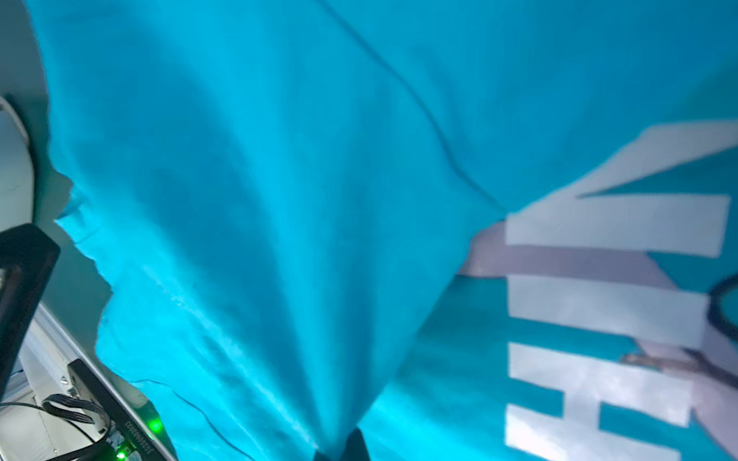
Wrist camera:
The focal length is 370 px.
| estimated depth of the point at 513,325 | 8.8 centimetres |
| sensor-to-point at 479,300 distance | 8.9 centimetres |
| the point at 266,1 distance from lens | 7.5 centimetres |
